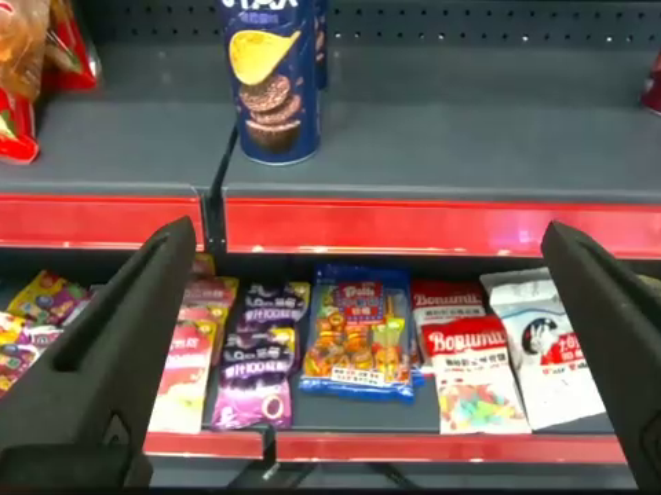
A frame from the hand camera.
Query: Looking at this photo, what's the depth of the spot at (383,421)? Report lengths in mm. Just the number.
Result: 614
Query: Locate a blue can and estimate the distance from the camera (mm).
Result: (266,76), 303 millimetres
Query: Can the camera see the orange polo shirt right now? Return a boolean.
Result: false
Query: Straight-line distance, the spot at (584,183) to the spot at (176,439)? Report lengths in mm. Just the number.
Result: 579
